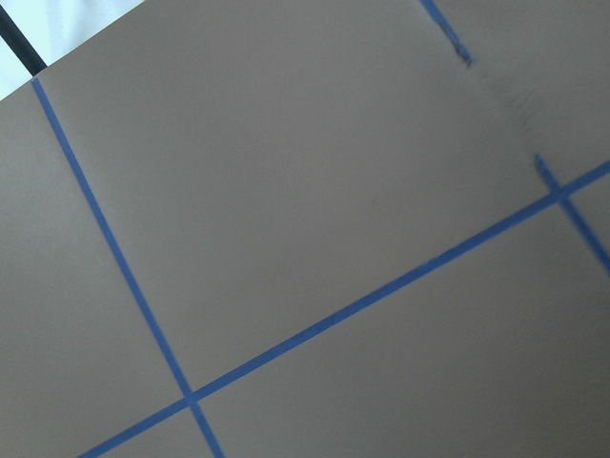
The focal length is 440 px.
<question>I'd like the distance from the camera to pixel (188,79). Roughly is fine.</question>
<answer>466mm.</answer>
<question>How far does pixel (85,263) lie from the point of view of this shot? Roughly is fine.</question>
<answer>473mm.</answer>
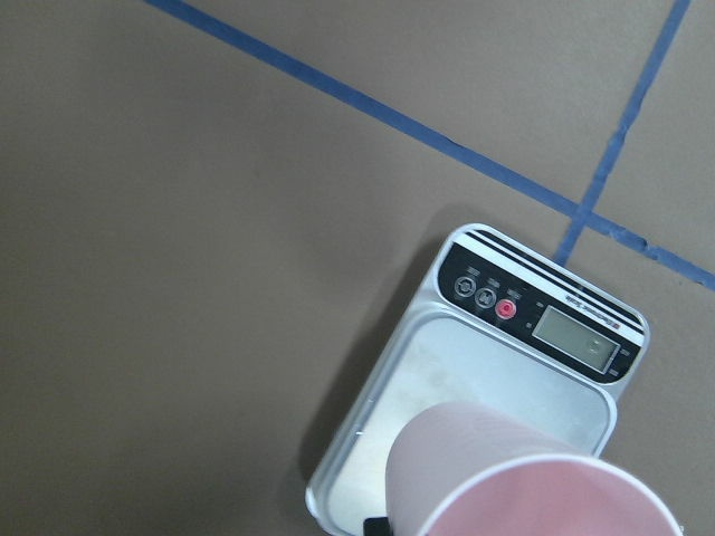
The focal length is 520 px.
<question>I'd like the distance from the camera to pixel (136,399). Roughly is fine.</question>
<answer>313mm.</answer>
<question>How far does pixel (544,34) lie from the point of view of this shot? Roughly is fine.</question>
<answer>317mm.</answer>
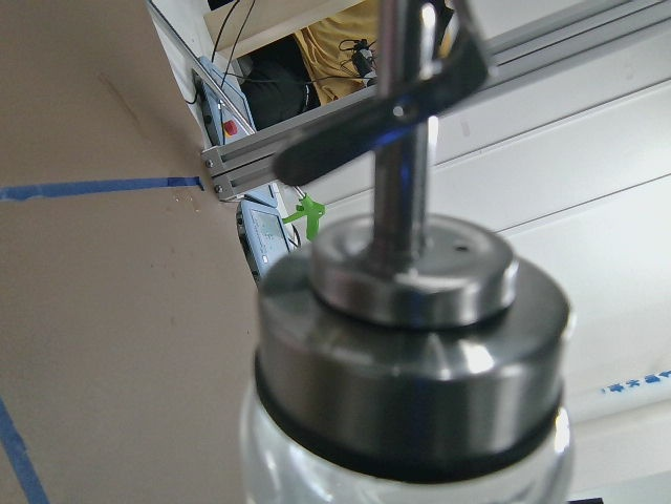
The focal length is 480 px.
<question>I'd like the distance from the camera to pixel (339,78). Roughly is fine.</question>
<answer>1671mm.</answer>
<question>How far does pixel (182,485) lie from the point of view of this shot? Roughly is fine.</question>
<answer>366mm.</answer>
